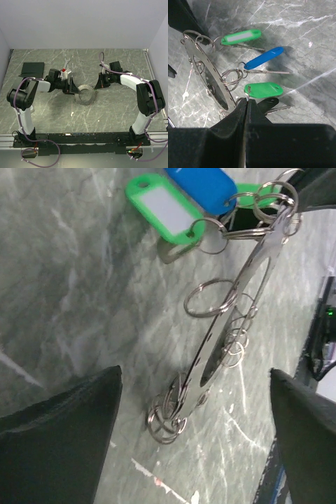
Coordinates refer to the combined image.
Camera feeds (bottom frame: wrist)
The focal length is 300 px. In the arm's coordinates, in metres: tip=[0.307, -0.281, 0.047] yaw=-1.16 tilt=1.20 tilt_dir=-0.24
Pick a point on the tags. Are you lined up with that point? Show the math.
Tags: at (166, 207)
Where the gripper would land if lowered straight down: (141, 366)
Offset right in the image ≈ 0.002 m
Offset up in the image ≈ 0.085 m
Image right, in the arm's axes = (cos(yaw), sin(yaw)) = (cos(-1.16), sin(-1.16)) = (0.399, -0.917)
Image up, in the arm's axes = (-sin(yaw), cos(yaw)) = (0.917, 0.399)
Move = offset right × image right + offset up × image up = 0.002 × (0.399, -0.917) + 0.085 × (0.917, 0.399) = (0.079, 0.032) m
Target = tip + move = (0.307, -0.281) + (0.079, 0.032) = (0.386, -0.249) m
Distance to move = √(0.079² + 0.032²) = 0.085 m
Lined up (within 0.02 m)? 0.085 ≥ 0.02, so no
